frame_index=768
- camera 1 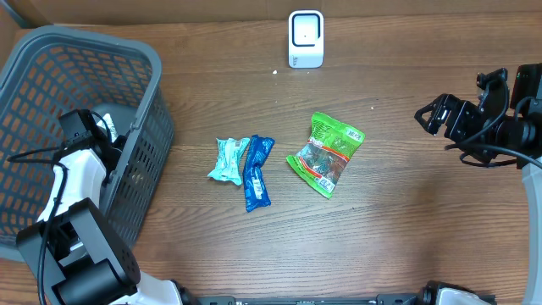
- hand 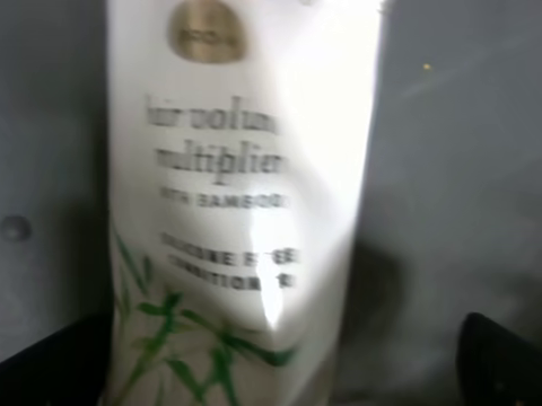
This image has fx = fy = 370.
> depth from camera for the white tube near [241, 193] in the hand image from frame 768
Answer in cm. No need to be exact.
7cm
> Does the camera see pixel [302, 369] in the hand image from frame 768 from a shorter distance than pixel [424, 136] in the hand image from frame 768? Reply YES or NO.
YES
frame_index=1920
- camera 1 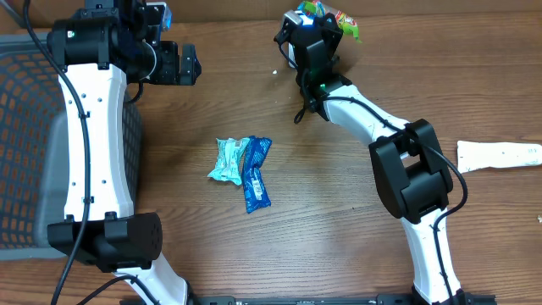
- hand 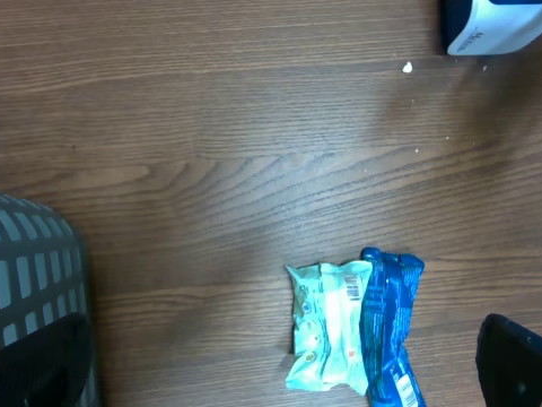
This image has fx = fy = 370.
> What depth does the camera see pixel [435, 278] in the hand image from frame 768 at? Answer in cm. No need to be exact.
16cm
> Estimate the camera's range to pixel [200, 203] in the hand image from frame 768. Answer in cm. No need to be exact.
7cm
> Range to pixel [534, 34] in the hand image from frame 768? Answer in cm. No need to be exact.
14cm
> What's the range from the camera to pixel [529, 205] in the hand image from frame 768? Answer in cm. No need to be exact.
16cm
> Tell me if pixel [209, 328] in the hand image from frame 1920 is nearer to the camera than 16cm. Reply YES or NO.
NO
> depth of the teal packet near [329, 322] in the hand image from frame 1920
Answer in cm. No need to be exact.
35cm
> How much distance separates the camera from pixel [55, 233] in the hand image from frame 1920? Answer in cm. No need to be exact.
28cm
